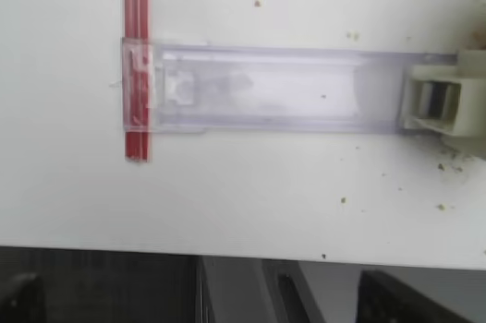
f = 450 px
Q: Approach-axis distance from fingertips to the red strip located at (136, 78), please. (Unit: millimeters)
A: 103 millimeters.
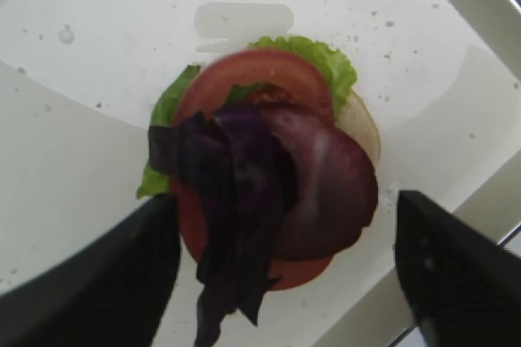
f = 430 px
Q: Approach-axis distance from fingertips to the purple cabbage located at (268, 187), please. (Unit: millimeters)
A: 15 millimeters.
